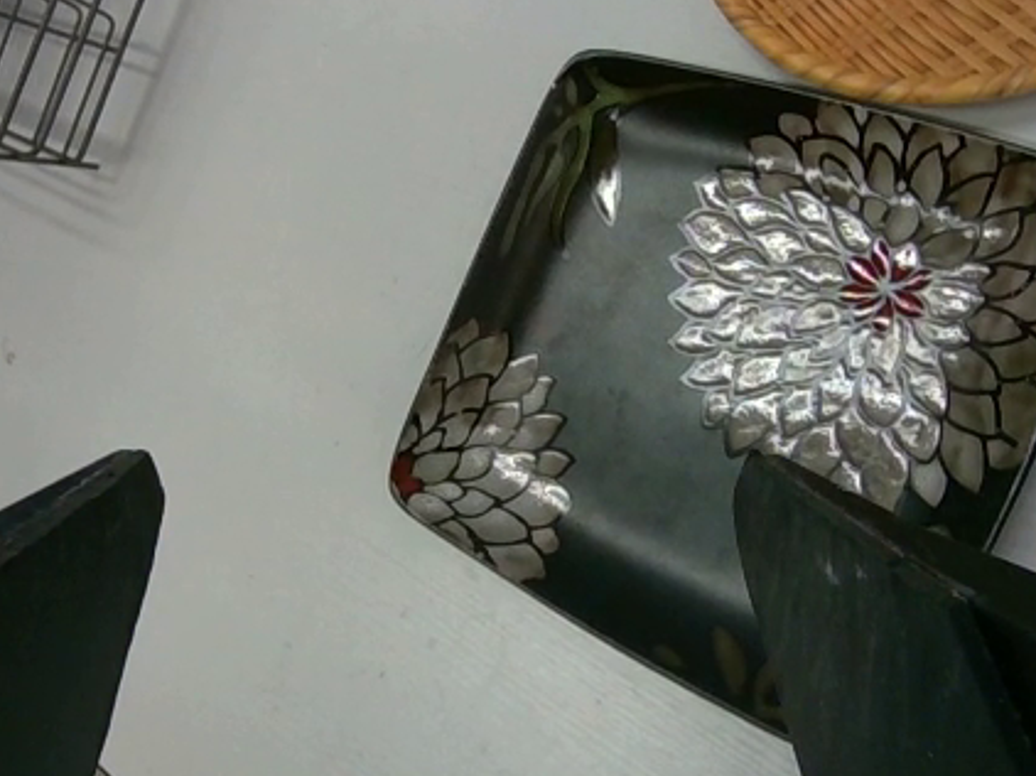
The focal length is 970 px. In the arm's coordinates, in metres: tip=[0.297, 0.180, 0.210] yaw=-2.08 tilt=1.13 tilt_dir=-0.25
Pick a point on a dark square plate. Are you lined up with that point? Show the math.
Dark square plate: at (818, 315)
Where the gripper would land, going straight down: (748, 509)
Error right in the picture ≈ 0.028 m
Error up in the picture ≈ 0.063 m
Picture right, in the arm's axes = (cos(yaw), sin(yaw)) = (cos(-2.08), sin(-2.08)) = (-0.487, -0.873)
Picture up, in the arm's axes = (-sin(yaw), cos(yaw)) = (0.873, -0.487)
Move = error right * picture right + error up * picture up = 0.028 * (-0.487, -0.873) + 0.063 * (0.873, -0.487) = (0.041, -0.055) m
Goal = tip + move = (0.297, 0.180) + (0.041, -0.055) = (0.338, 0.125) m
Length of the move = sqrt(0.041^2 + (-0.055)^2) = 0.069 m
Lined up (within 0.02 m)? 0.069 >= 0.02, so no
